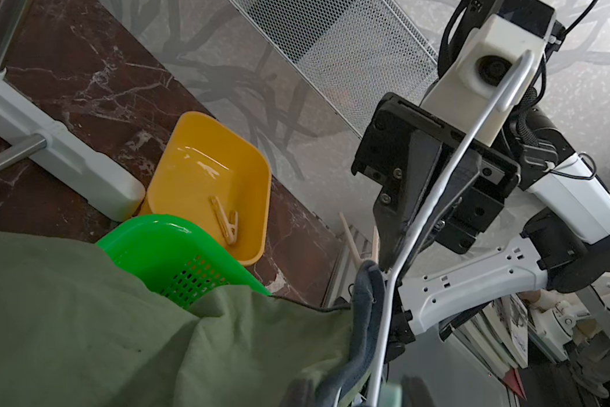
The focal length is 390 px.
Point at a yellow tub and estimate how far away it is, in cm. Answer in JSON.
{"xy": [207, 165], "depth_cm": 65.2}
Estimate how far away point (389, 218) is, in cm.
24.3
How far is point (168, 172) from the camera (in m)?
0.582
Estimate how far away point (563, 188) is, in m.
0.409
